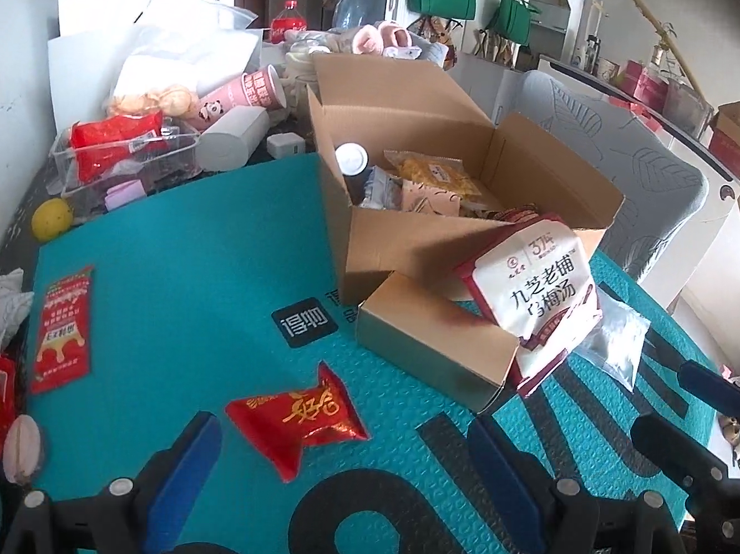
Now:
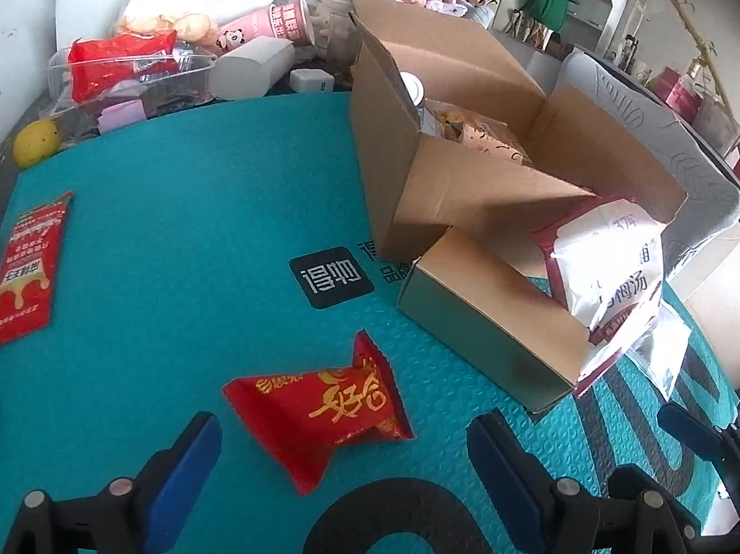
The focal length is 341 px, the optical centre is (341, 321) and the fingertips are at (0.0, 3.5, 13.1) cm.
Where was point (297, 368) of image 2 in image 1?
[276, 391]
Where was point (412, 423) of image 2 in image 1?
[367, 426]
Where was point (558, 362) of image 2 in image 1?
[487, 370]
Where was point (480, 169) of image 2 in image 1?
[407, 224]
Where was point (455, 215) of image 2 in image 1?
[393, 262]
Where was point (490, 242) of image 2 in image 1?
[426, 279]
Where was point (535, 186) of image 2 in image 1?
[456, 229]
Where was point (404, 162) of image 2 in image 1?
[345, 228]
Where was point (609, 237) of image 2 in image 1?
[526, 257]
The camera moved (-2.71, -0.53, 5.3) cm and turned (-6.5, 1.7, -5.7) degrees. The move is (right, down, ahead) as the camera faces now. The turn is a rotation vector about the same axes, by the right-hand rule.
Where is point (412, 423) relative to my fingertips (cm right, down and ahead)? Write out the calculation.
Same point in image 1: (367, 426)
Lens distortion: small
With the camera's turn undone = (367, 426) rotated by (6.5, -1.7, 5.7) degrees = (348, 386)
Disparity in x = 348 - 412 = -64 px
Pixels from centre = 348 - 341 = 7 px
Depth = (focal length * move right - pixels from centre * move ahead) / disparity = (341 * (-2.71) - 7 * 5.3) / (-64) = (-924.11 - 37.1) / (-64) = -961.21 / (-64) = 15.0 cm
Right of the camera ~ 3.3 cm
Down from the camera ~ 4.7 cm
From the fingertips = (right, down, depth) - fingertips = (3.3, 4.7, 15.0) - (0.0, 3.5, 13.1) = (3.3, 1.2, 1.9) cm
Between the fingers? no
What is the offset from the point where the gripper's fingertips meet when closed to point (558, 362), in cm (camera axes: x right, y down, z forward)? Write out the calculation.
Same point in image 1: (487, 370)
Lens distortion: too large to triangulate
Estimated depth ~ 13.9 cm
Right of the camera ~ 10.4 cm
Down from the camera ~ 2.0 cm
From the fingertips = (right, down, depth) - fingertips = (10.4, 2.0, 13.9) - (0.0, 3.5, 13.1) = (10.4, -1.5, 0.8) cm
Between the fingers? no
